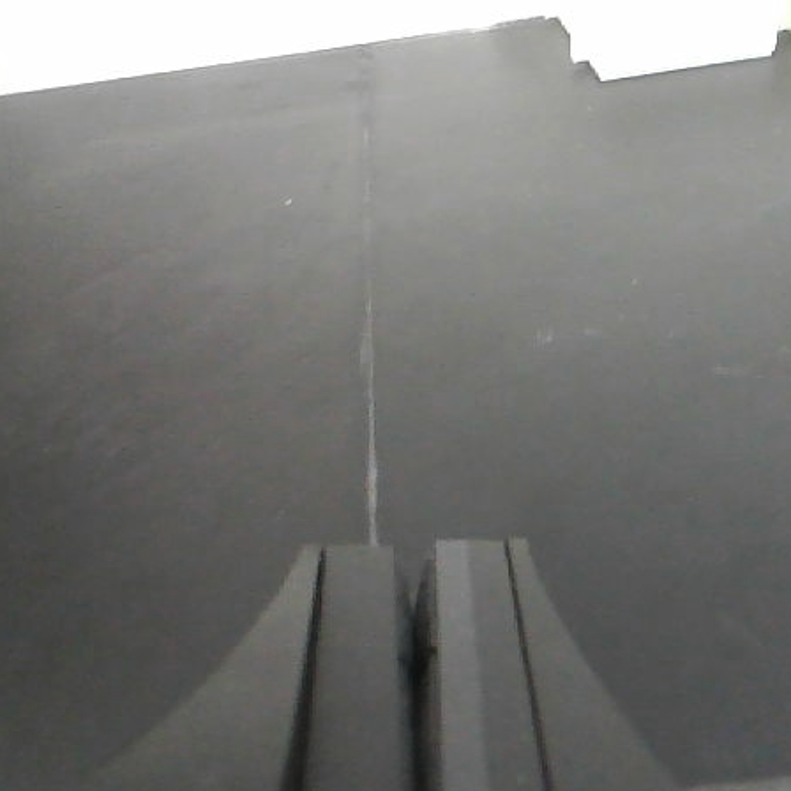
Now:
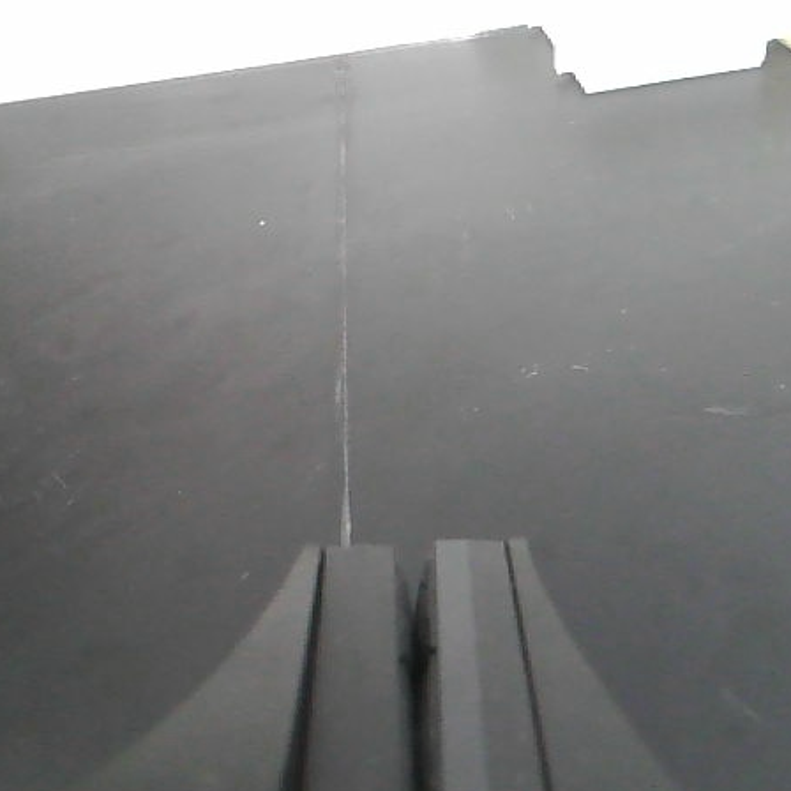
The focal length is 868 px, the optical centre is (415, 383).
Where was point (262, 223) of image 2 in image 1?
[288, 201]
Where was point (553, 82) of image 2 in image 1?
[569, 70]
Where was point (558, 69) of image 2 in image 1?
[574, 58]
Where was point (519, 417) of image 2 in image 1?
[535, 377]
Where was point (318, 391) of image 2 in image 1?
[345, 353]
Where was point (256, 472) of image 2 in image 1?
[288, 425]
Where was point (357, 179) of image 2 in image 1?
[380, 161]
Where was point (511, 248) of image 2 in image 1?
[527, 224]
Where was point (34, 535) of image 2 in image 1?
[82, 480]
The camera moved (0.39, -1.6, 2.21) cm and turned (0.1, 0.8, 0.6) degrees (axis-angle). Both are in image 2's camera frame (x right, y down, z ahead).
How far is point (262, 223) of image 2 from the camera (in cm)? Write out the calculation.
In image 1: (288, 201)
Lens distortion: small
Without the rotation = (288, 201) rotated by (-0.1, -0.8, -0.6) degrees = (274, 204)
Shift in y = 204 − 223 = -19 px
Pixels from centre = 204 − 383 = -179 px
Depth = (focal length × move down − pixels from centre × move ahead) ÷ shift = (868 × (-1.6) − (-179) × 2.21) ÷ (-19) = (-1388.8 − (-395.59)) ÷ (-19) = -993.21 ÷ (-19) = 52.3 cm
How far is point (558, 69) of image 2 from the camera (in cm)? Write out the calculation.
In image 1: (574, 58)
Lens distortion: small
Without the rotation = (574, 58) rotated by (-0.1, -0.8, -0.6) degrees = (558, 59)
Shift in y = 59 − 69 = -10 px
Pixels from centre = 59 − 383 = -324 px
Depth = (focal length × move down − pixels from centre × move ahead) ÷ shift = (868 × (-1.6) − (-324) × 2.21) ÷ (-10) = (-1388.8 − (-716.04)) ÷ (-10) = -672.76 ÷ (-10) = 67.3 cm
